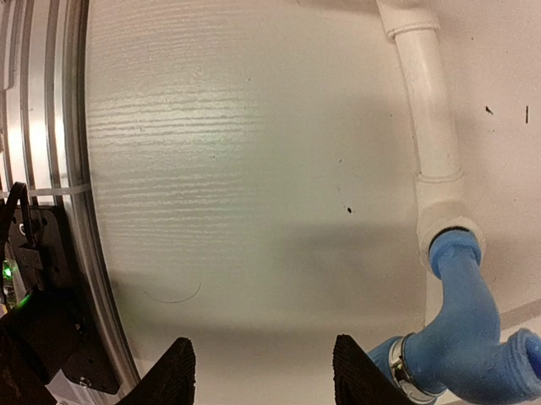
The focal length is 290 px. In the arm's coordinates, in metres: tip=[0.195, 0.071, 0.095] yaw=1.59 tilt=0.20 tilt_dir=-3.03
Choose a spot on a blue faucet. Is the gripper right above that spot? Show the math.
Blue faucet: at (461, 329)
Where the gripper would land: (270, 240)
Error right in the image ≈ 0.063 m
Error up in the image ≈ 0.014 m, ignoring height (the point only appears below the landing spot because of the viewpoint)
Image right, in the arm's axes = (cos(yaw), sin(yaw)) = (cos(1.59), sin(1.59)) = (-0.019, 1.000)
Image up, in the arm's axes = (-sin(yaw), cos(yaw)) = (-1.000, -0.019)
Move = error right × image right + error up × image up = 0.063 × (-0.019, 1.000) + 0.014 × (-1.000, -0.019) = (-0.015, 0.063) m
Goal = tip + move = (0.195, 0.071) + (-0.015, 0.063) = (0.180, 0.134) m
Length of the move = √((-0.015)² + 0.063²) = 0.065 m
Lined up (within 0.02 m)? 0.065 ≥ 0.02, so no
